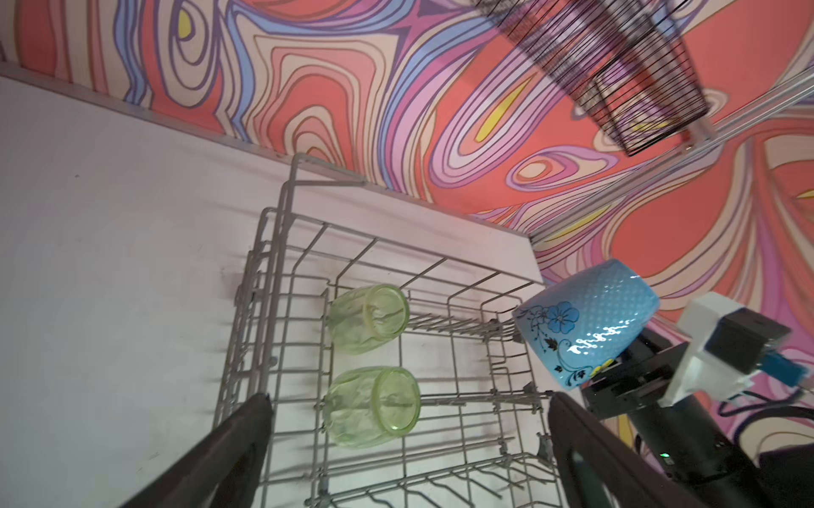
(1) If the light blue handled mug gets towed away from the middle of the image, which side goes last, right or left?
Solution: left
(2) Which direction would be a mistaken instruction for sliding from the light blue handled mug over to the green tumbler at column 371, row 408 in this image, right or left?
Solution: right
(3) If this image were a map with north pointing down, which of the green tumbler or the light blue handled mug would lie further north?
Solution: the green tumbler
